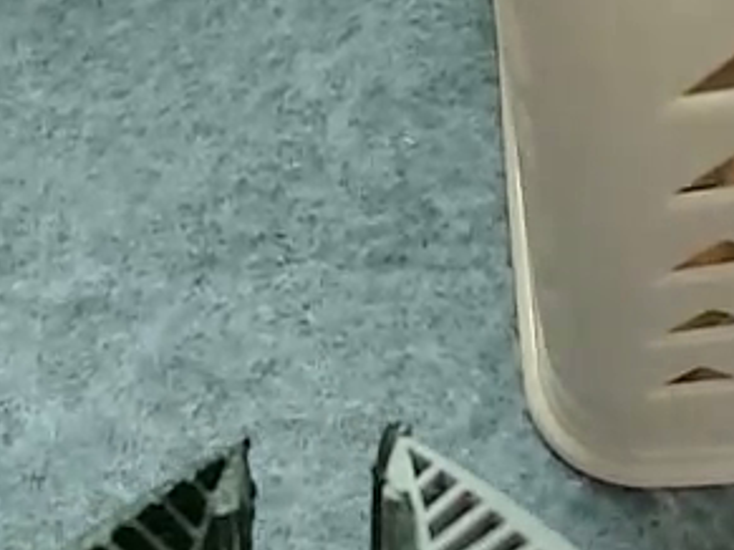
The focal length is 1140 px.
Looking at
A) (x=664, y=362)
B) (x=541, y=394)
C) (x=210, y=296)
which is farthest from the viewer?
(x=210, y=296)

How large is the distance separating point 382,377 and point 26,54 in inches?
4.74

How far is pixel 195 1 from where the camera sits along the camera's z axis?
0.26m

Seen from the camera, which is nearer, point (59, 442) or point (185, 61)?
point (59, 442)

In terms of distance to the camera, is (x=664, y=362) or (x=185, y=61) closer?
(x=664, y=362)

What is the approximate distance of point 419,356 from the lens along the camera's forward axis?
20.0 cm

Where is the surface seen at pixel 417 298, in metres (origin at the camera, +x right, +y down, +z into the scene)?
(0.009, 0.004, 0.206)

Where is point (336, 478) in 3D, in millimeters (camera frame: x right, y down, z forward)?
(-5, 34, 191)

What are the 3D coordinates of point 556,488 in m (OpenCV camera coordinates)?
(0.030, 0.034, 0.184)

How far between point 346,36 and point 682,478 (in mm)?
117

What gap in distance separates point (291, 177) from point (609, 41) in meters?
0.13

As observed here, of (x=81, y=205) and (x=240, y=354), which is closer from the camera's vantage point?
(x=240, y=354)

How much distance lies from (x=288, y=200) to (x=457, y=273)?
0.04 metres

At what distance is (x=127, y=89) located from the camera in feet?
0.81

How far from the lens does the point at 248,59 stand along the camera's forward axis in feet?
0.80

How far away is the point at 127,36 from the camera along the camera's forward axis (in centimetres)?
25.4

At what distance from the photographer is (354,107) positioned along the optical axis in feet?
0.76

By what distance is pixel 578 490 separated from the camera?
0.600ft

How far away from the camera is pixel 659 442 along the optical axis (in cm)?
17.3

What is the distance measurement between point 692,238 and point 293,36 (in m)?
0.14

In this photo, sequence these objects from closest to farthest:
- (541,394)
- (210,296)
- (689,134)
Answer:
1. (689,134)
2. (541,394)
3. (210,296)

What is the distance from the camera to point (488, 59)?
0.23 meters

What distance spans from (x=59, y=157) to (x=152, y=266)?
0.125 ft
